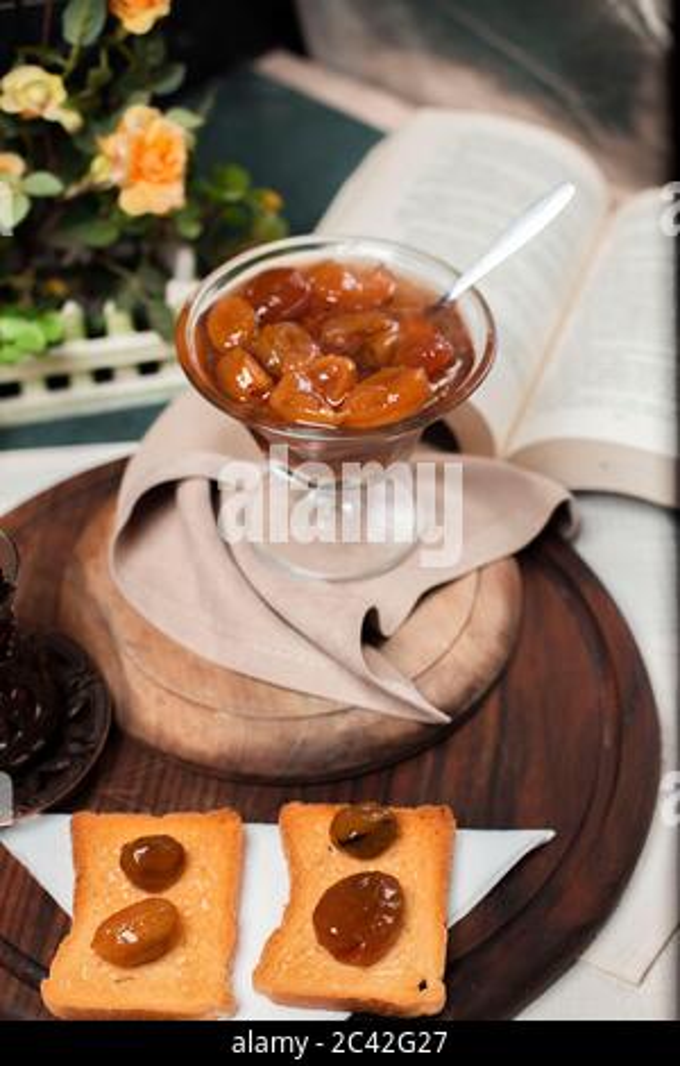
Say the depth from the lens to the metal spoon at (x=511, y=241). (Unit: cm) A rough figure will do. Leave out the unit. 89
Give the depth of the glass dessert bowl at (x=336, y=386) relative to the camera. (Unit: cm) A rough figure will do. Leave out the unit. 83
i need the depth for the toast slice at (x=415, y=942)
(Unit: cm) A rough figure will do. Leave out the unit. 78
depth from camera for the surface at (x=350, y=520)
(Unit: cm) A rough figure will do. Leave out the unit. 92
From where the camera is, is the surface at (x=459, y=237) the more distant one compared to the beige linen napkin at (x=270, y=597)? Yes
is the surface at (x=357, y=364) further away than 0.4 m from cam Yes
